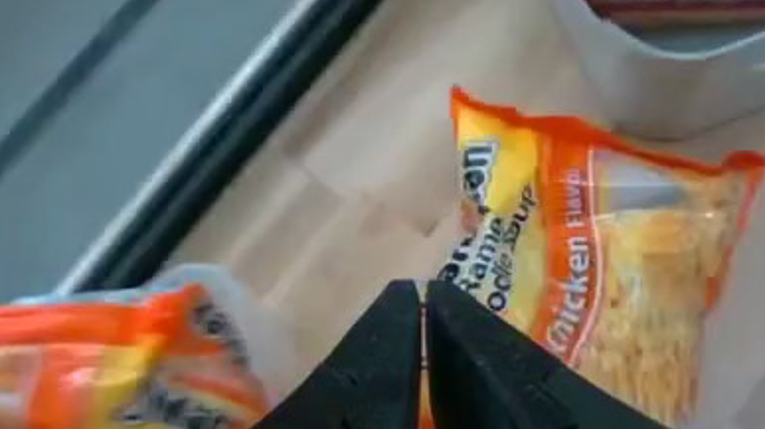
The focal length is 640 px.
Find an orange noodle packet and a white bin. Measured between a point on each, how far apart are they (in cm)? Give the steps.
Orange noodle packet: at (601, 218), depth ≈ 23.2 cm
White bin: at (684, 80), depth ≈ 21.0 cm
Difference across the image ≈ 5.0 cm
Depth difference = 23.2 - 21.0 = 2.2 cm
Distance = √(difference across the image² + depth difference²) = √(5.0² + 2.2²) = 5.5 cm
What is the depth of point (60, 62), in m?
1.60
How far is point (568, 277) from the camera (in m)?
0.23
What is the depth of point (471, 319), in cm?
8.8
